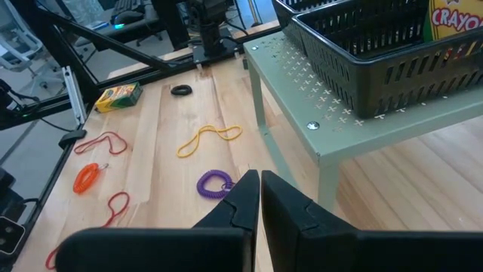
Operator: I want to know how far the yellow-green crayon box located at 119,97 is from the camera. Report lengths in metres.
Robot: about 0.596 metres
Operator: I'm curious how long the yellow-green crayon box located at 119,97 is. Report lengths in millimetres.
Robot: about 114 millimetres
